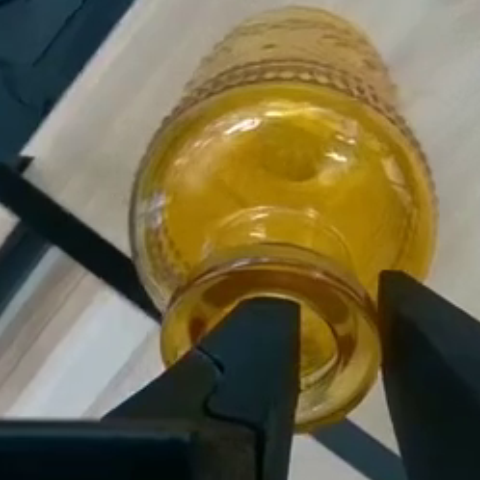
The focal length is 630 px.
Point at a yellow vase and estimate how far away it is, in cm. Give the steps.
Pixel: (282, 201)
Opposite edges: (153, 140), (423, 275)
Size in the image = sqrt((423 - 153)**2 + (275 - 140)**2) = 302 px
Physical size ~ 6.0 cm
Depth = focal length * physical size / size in the image = 630 * 6.0 / 302 = 12.5 cm
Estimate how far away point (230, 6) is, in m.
0.218
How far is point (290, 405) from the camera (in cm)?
7.8
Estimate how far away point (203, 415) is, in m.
0.060
